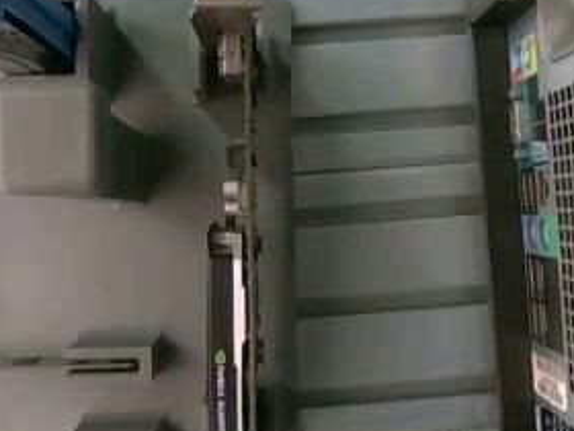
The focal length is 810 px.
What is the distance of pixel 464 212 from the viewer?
13.98 inches

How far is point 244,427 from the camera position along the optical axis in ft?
0.903

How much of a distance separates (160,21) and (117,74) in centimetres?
3.0

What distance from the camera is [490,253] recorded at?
13.31 inches

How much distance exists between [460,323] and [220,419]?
12.9 centimetres

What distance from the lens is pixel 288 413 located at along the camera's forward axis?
1.142 feet

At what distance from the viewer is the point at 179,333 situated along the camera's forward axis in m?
0.349

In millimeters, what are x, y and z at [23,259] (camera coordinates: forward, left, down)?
(348, 114, 19)

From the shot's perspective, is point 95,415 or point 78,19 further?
point 95,415

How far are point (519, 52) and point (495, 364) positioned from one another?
0.134 m

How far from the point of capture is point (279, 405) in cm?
34.0

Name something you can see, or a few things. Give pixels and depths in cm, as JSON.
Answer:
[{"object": "gpu", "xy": [232, 237], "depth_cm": 27.5}]

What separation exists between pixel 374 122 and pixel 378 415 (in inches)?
5.08

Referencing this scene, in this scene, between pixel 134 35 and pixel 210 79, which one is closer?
pixel 210 79

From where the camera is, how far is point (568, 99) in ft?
0.913

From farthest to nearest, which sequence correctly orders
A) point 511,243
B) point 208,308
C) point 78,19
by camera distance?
point 511,243 > point 78,19 > point 208,308

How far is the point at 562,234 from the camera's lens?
0.294 metres

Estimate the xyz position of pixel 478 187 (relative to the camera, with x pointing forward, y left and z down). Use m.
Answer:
(0.355, -0.084, -0.012)
